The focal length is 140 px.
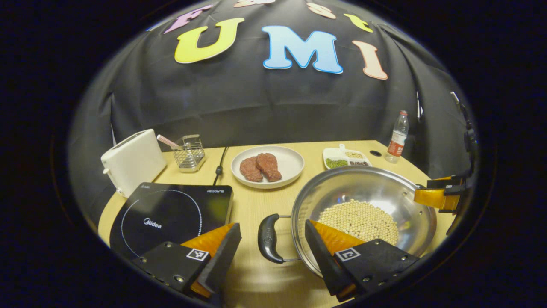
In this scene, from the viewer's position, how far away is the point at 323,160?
1.435ft

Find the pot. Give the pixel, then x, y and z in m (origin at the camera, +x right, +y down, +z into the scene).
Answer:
(363, 210), at (0.188, 0.127, 0.218)

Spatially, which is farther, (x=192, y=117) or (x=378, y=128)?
(x=378, y=128)

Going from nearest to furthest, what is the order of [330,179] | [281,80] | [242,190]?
[330,179], [242,190], [281,80]

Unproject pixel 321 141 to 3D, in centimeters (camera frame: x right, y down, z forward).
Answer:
(23.6, -8.2, 63.8)

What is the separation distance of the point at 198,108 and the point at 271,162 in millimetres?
417

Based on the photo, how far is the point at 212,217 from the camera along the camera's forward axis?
0.576ft

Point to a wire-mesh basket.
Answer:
(189, 152)

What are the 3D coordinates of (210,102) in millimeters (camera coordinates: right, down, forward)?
(-263, -260, 490)

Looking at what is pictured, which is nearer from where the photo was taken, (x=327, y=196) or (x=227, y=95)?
(x=327, y=196)

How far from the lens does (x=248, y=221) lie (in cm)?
23.0

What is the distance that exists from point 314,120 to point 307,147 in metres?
0.162

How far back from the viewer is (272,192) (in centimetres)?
30.9

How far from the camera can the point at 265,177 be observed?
1.217 feet

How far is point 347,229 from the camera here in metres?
0.187

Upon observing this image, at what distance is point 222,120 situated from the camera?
54.1cm

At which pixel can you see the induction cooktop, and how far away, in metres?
[171, 214], 0.167 metres

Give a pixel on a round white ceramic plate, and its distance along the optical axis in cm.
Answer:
(290,164), 41.5 cm

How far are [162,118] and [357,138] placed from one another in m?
1.005

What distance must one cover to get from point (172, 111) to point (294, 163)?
23.21 inches

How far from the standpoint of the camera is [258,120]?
56.6cm

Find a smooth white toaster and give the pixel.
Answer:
(133, 161)
